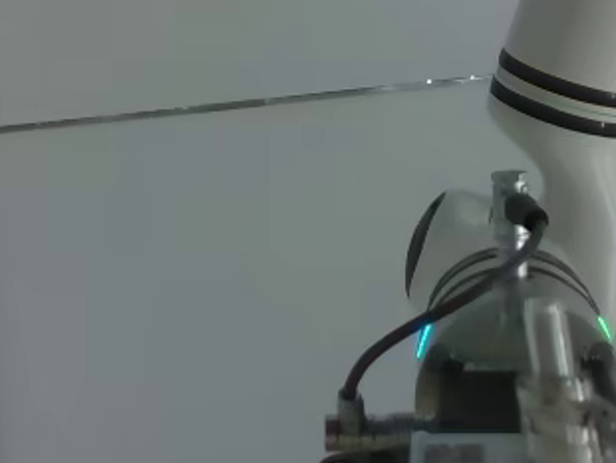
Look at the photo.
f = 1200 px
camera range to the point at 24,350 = 82 cm.
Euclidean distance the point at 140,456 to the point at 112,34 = 29 cm.
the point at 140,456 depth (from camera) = 85 cm.
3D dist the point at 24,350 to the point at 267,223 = 19 cm.
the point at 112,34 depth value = 77 cm.
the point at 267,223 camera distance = 82 cm.
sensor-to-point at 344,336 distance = 84 cm.
